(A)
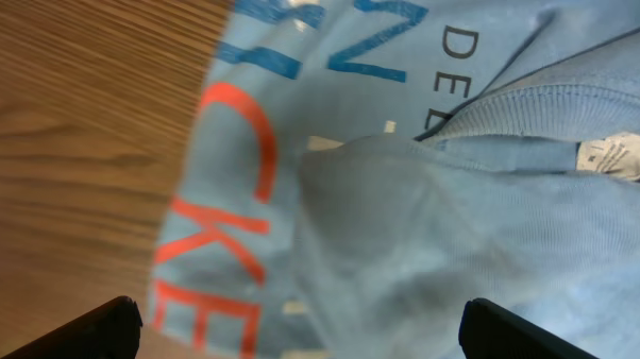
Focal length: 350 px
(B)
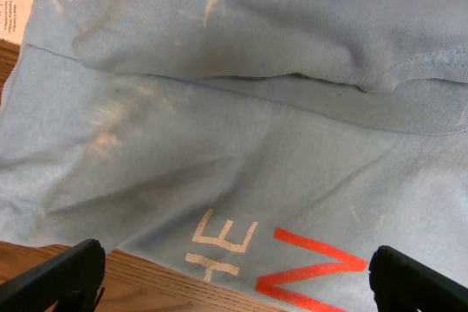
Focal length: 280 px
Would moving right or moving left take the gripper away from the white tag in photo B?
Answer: Right
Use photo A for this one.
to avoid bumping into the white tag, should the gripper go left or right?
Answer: Left
